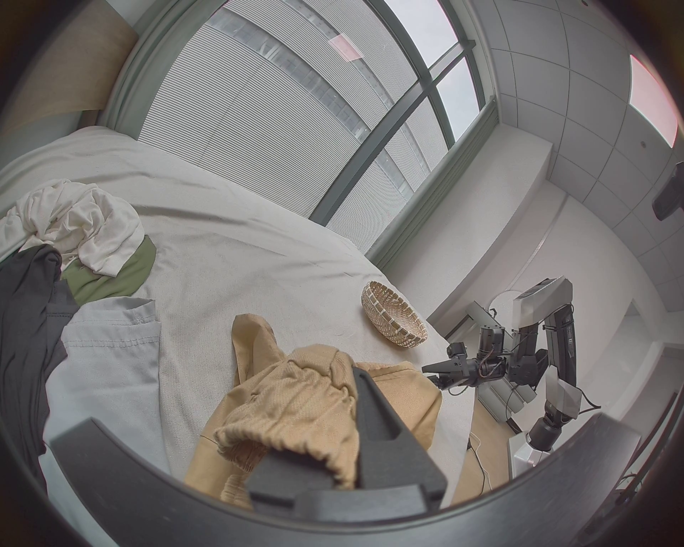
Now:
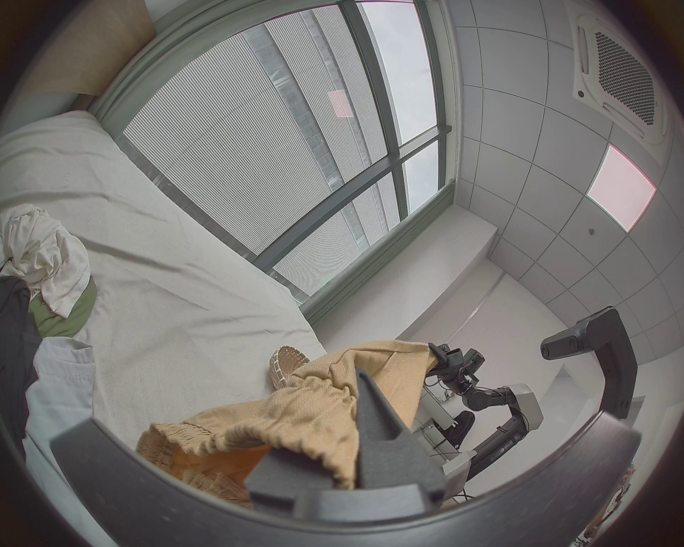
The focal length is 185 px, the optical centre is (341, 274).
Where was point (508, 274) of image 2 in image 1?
[571, 196]
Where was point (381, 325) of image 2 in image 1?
[450, 263]
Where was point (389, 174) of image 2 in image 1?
[424, 102]
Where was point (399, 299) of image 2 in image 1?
[465, 233]
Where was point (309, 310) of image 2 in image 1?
[374, 257]
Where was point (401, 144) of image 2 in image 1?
[429, 66]
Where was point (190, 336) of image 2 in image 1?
[275, 280]
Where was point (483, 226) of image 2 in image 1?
[537, 144]
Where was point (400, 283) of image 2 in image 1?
[462, 216]
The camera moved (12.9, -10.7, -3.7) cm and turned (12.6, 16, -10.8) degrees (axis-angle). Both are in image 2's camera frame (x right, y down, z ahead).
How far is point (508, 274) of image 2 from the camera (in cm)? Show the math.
Same point in image 1: (571, 196)
Lens distortion: too large to triangulate
Estimated depth ≈ 237.5 cm
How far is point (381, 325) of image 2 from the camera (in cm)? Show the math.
Same point in image 1: (450, 263)
Lens distortion: too large to triangulate
Estimated depth ≈ 205.9 cm
